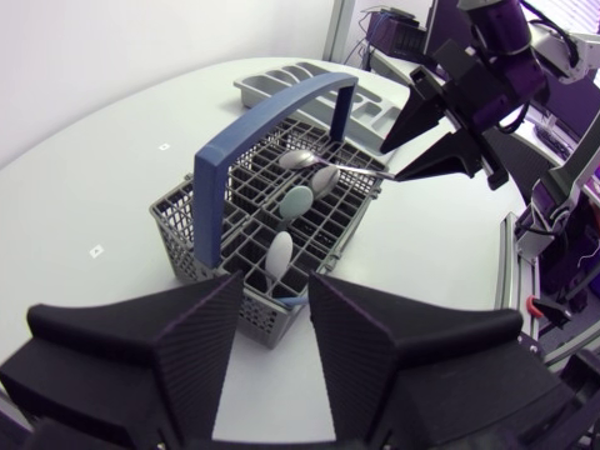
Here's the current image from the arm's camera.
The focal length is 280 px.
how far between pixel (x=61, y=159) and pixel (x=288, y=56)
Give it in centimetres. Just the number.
101.1
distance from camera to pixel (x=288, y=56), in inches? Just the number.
42.4
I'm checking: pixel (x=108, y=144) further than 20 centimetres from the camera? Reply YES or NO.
YES.
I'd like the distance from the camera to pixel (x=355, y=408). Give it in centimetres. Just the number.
6.3
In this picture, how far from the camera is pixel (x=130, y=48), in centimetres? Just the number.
49.0
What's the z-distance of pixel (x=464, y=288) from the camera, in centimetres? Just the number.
37.2
